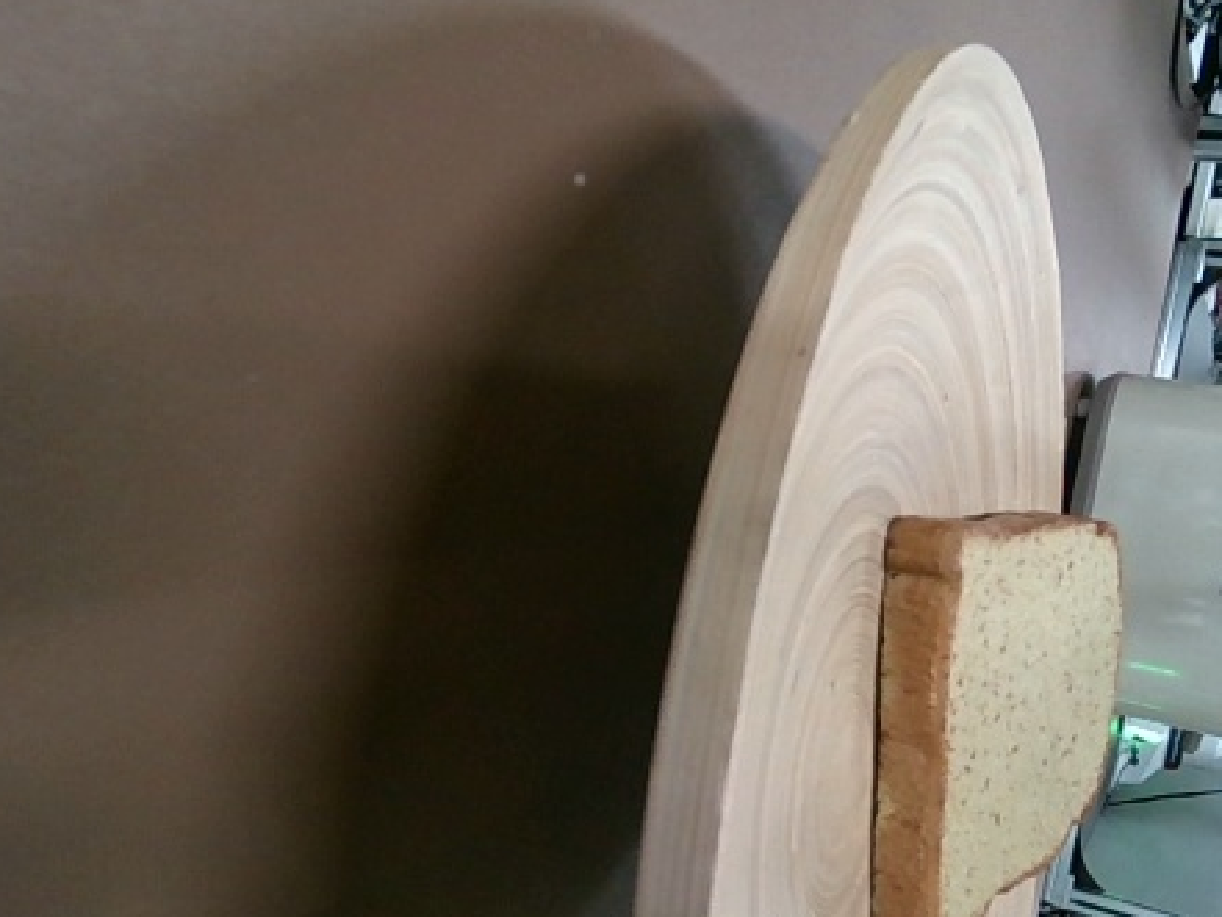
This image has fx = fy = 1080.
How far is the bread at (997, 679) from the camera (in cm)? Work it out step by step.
Real size ≈ 9.7 cm
Edges: (990, 906), (1003, 513)
Size in the image = sqrt((1003 - 990)^2 + (906 - 513)^2) = 393 px
Distance from the camera = focal length * real size / size in the image = 1080 * 9.7 / 393 = 26.7 cm
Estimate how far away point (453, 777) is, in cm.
17.1
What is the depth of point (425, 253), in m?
0.146
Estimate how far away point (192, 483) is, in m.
0.120
